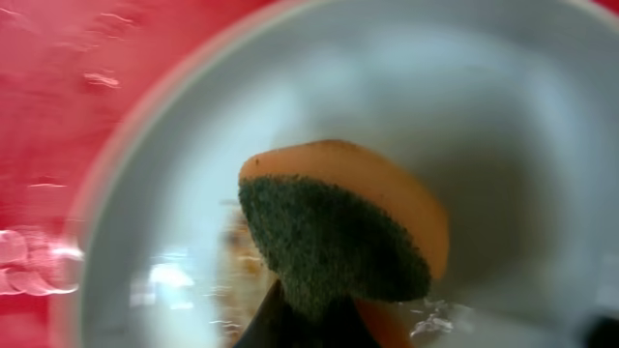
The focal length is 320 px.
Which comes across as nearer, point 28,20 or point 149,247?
point 28,20

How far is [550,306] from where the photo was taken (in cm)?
11.7

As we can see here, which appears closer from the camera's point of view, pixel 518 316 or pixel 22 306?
pixel 22 306

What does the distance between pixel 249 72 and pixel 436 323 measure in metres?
0.11

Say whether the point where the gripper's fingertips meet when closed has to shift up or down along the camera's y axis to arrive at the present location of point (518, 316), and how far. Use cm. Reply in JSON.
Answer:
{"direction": "down", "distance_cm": 2.0}

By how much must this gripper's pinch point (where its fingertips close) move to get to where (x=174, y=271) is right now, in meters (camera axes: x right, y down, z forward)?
(-0.041, -0.004, 0.003)

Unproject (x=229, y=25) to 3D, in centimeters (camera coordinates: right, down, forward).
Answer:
(-2.1, -4.0, 8.3)

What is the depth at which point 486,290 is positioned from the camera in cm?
11.4

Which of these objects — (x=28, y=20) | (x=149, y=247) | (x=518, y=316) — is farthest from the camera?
(x=518, y=316)

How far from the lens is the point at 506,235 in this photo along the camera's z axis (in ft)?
0.36

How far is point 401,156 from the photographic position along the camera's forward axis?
9.7 cm

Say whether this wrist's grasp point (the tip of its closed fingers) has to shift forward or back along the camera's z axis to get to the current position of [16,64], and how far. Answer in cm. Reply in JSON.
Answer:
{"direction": "back", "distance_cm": 1.8}

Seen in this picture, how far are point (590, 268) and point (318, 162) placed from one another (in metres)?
0.11

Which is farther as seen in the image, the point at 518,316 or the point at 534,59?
the point at 518,316

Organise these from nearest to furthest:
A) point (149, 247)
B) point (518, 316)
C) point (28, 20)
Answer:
1. point (28, 20)
2. point (149, 247)
3. point (518, 316)

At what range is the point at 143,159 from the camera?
0.09 meters

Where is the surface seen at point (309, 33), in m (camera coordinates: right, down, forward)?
(0.000, -0.039, 0.085)

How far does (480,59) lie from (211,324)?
0.387 ft

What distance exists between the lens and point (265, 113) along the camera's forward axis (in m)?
0.09

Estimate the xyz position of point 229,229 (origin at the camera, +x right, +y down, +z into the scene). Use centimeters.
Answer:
(-2.5, 1.7, 9.7)

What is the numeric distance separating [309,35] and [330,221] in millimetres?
51

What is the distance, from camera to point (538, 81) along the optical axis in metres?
0.10

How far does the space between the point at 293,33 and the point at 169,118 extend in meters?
0.04

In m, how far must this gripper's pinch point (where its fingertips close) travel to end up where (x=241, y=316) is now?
0.03

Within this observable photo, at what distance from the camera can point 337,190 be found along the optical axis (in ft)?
0.28

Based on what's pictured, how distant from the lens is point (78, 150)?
0.279ft

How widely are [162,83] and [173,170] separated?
2.5cm
